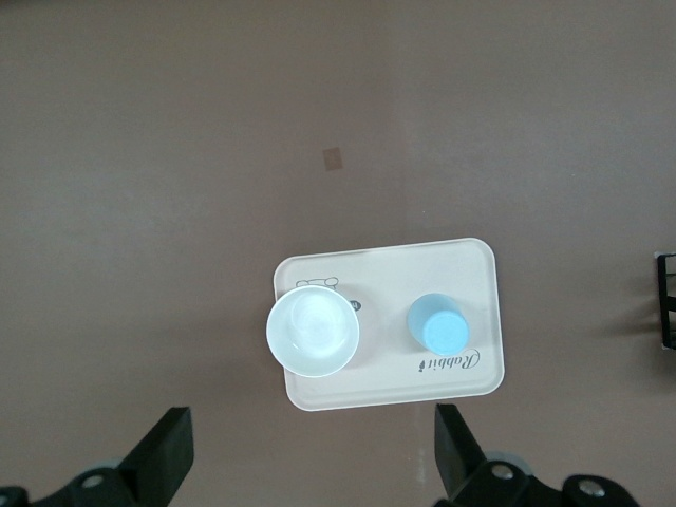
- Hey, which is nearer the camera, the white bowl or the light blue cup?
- the light blue cup
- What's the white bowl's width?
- approx. 11.8 cm
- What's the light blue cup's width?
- approx. 6.5 cm
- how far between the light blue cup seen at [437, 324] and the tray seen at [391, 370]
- approx. 12.6 cm
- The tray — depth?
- approx. 57.4 cm
